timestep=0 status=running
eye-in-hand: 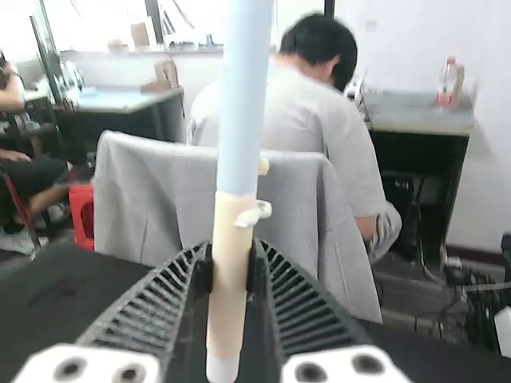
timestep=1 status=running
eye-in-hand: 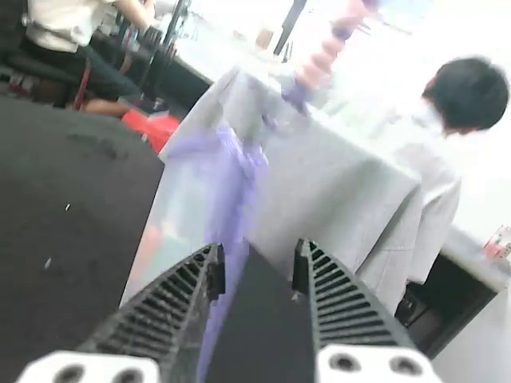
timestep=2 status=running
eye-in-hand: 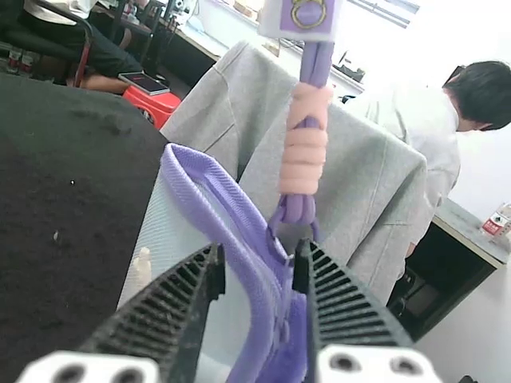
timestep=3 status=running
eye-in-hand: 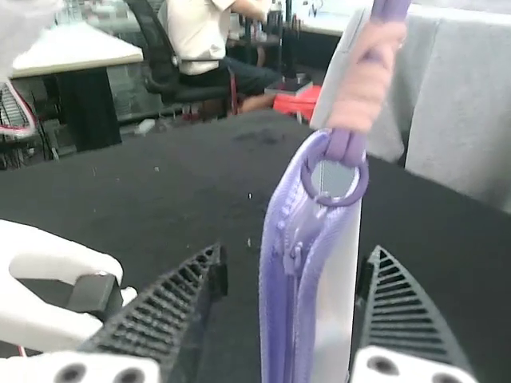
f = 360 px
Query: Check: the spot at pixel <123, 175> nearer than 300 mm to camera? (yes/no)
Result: No
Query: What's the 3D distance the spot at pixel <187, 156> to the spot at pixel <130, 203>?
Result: 143 mm
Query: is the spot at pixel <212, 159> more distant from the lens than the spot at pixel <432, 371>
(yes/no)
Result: Yes
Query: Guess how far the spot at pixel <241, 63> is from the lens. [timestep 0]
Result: 105 mm
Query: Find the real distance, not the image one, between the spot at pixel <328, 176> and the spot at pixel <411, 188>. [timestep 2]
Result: 131 mm
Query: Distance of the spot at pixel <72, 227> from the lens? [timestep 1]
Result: 411 mm
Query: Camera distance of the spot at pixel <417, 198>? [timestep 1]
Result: 573 mm
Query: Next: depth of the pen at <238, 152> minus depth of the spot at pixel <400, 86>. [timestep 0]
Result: -1523 mm
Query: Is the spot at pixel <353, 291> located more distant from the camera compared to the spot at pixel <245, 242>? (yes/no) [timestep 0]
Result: Yes
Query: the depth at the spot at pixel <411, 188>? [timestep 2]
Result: 579 mm
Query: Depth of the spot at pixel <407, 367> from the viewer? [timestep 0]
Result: 458 mm
